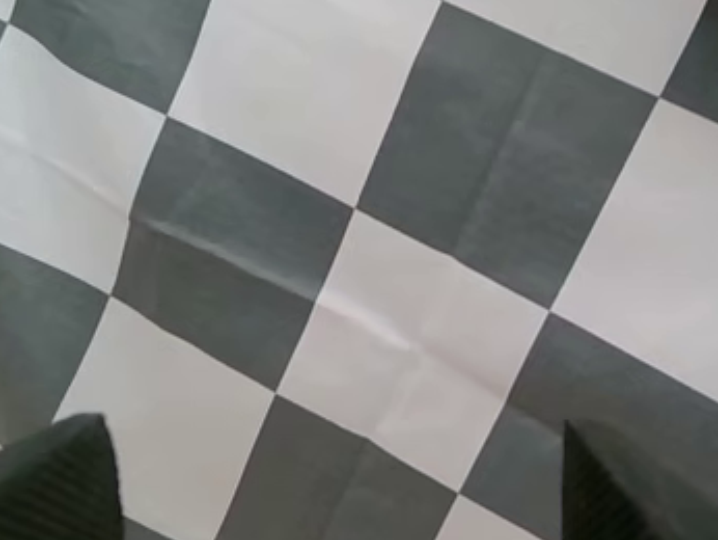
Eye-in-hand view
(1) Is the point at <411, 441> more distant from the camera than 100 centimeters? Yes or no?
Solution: No.
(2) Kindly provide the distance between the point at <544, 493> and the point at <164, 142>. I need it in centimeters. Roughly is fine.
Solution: ~37 centimeters.
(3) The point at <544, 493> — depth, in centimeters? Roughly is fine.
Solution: ~56 centimeters.
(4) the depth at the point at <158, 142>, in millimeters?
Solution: ~606 millimeters.
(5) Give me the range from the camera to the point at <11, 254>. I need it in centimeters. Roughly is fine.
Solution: ~66 centimeters.
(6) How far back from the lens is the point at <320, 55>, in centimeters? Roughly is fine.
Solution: ~56 centimeters.
